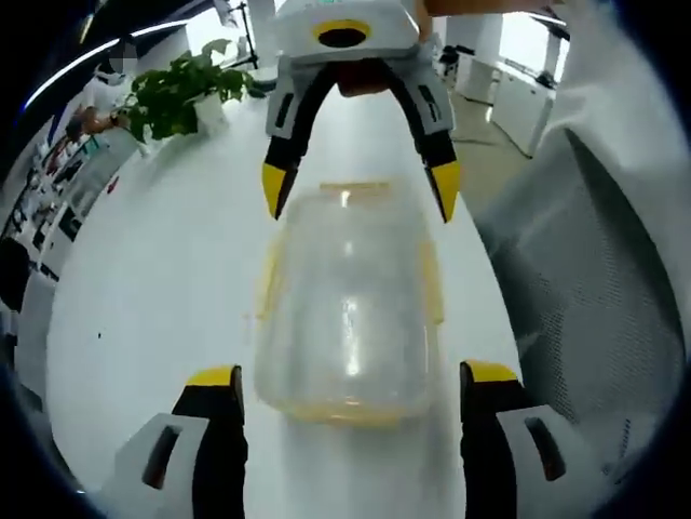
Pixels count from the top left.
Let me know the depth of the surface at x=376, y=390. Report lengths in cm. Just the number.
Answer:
17
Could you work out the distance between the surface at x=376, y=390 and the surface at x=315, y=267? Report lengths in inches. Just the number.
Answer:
5
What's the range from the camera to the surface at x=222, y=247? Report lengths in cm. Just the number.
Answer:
26
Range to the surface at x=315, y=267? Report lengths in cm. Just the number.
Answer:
23
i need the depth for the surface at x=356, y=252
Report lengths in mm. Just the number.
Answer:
242
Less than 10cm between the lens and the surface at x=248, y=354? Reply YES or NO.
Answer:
NO.
